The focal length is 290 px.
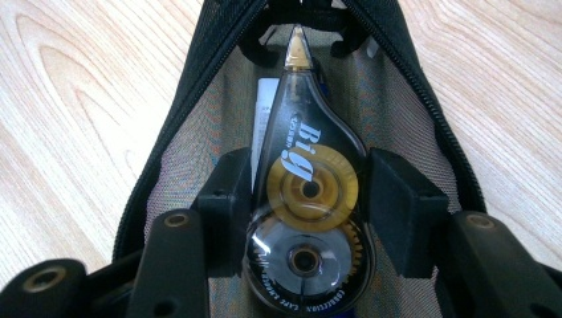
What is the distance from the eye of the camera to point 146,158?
0.162 meters

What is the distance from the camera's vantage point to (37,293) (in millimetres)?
49

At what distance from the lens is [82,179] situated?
163mm

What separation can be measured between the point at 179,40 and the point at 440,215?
0.163 m

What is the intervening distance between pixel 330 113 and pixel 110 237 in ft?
0.453

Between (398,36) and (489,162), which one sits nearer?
(398,36)

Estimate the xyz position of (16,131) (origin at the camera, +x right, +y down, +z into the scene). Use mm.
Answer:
(-157, -16, 171)

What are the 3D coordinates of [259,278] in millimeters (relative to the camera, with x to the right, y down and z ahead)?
(-6, 36, 87)

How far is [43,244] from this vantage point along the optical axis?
160mm

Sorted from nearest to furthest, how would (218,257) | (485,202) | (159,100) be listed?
(218,257)
(485,202)
(159,100)

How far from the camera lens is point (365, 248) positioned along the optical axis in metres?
0.089

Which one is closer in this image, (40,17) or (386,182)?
(386,182)

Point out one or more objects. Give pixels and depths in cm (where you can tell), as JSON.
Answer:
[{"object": "open black mesh pencil case", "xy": [199, 125]}, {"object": "correction tape dispenser", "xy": [305, 192], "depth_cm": 9.5}, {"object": "white slip", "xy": [264, 113]}]

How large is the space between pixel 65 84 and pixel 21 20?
0.054 meters

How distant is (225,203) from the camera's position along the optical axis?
7.2 cm

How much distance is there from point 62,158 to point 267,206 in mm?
142

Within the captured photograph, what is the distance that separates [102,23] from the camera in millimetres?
176

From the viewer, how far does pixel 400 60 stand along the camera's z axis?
85 millimetres
